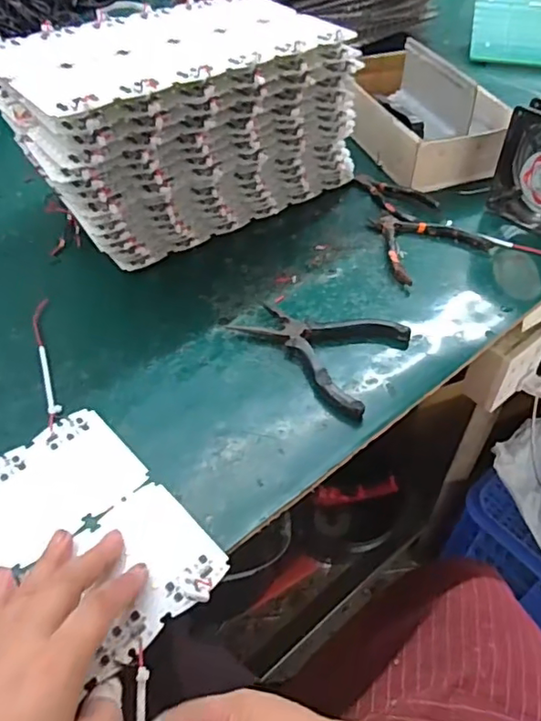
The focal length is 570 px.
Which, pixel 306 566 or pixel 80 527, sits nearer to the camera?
pixel 80 527

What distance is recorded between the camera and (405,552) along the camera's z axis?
1071mm

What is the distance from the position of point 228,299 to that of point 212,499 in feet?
0.678

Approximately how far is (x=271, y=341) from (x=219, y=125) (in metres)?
0.198

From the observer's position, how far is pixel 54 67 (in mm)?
480

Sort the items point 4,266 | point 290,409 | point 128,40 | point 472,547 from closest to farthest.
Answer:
point 290,409
point 128,40
point 4,266
point 472,547

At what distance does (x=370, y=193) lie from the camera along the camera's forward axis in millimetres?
664

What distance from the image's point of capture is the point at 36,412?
46.2 cm

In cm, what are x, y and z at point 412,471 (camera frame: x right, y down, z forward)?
(25.1, 19.4, 98.3)

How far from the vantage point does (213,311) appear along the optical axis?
538 millimetres

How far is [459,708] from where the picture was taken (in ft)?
1.399

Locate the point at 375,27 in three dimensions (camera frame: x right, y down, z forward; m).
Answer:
(0.172, -0.537, 0.906)

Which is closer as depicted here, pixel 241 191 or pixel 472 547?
pixel 241 191

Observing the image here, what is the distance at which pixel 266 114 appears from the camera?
0.538m

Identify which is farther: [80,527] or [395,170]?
[395,170]

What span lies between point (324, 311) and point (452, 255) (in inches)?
6.74

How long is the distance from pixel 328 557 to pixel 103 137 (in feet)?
2.718

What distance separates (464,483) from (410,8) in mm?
776

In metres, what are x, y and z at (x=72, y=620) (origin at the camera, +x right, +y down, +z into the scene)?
(-0.103, 0.137, 0.316)

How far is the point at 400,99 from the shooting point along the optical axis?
753 mm

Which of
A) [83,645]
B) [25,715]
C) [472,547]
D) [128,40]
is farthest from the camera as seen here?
[472,547]

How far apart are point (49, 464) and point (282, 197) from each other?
0.363 m

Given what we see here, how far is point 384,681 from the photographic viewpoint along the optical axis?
473 mm
